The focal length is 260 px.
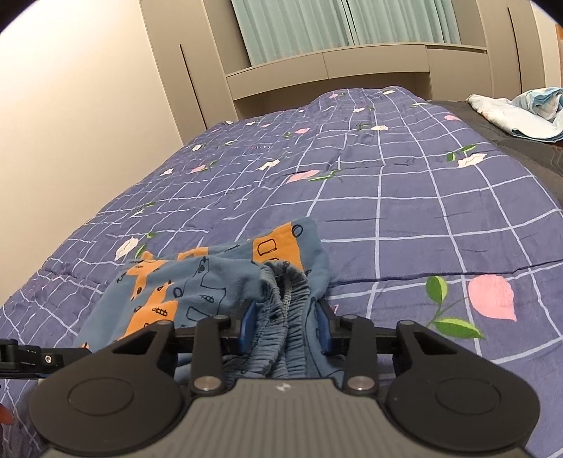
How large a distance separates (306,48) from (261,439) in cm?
229.6

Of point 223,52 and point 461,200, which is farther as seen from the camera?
point 223,52

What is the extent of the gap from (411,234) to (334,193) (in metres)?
0.107

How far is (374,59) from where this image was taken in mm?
1260

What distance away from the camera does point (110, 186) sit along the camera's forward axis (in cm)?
132.8

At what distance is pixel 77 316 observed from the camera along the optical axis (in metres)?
0.247

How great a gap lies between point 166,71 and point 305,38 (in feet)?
3.716

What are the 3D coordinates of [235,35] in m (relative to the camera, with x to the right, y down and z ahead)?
(-0.414, -1.731, 1.613)

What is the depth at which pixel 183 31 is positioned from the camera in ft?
4.356

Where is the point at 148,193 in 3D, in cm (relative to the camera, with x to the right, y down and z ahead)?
(-33.4, -12.4, 56.5)

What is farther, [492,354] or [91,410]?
[492,354]

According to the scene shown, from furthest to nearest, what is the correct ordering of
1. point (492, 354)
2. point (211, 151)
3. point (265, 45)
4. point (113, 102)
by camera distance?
point (265, 45), point (113, 102), point (211, 151), point (492, 354)

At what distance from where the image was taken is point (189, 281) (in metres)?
0.187

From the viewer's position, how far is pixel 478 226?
189 millimetres

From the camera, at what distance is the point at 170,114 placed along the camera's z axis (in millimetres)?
1766

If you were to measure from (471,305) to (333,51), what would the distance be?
1.724 m

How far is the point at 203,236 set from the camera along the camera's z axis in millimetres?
309

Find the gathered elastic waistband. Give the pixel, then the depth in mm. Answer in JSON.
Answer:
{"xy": [282, 292], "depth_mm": 149}
